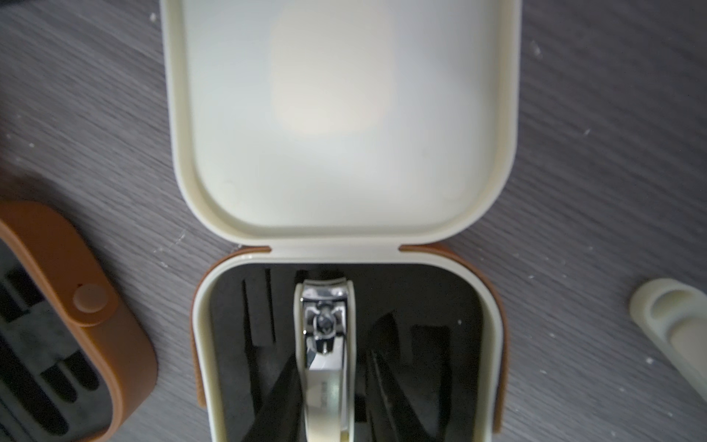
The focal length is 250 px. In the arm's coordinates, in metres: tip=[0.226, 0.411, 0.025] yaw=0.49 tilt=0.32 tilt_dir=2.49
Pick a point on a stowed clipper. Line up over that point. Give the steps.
Stowed clipper: pixel (325, 329)
Where the gripper would land: (346, 363)
Offset right in the picture ≈ -0.005 m
Offset up in the picture ≈ 0.020 m
Picture right, in the arm's axes = (cos(yaw), sin(yaw)) = (cos(0.49), sin(0.49)) = (0.882, 0.471)
Picture up, in the arm's axes = (-sin(yaw), cos(yaw)) = (-0.471, 0.882)
Move = offset right · picture right + offset up · picture up = -0.005 · (0.882, 0.471) + 0.020 · (-0.471, 0.882) = (-0.014, 0.015) m
New position = tip + move = (0.226, 0.411) + (-0.014, 0.015) = (0.212, 0.426) m
Length of the move = √((-0.014)² + 0.015²) = 0.021 m
Lined up already (within 0.02 m)? 0.021 ≥ 0.02, so no
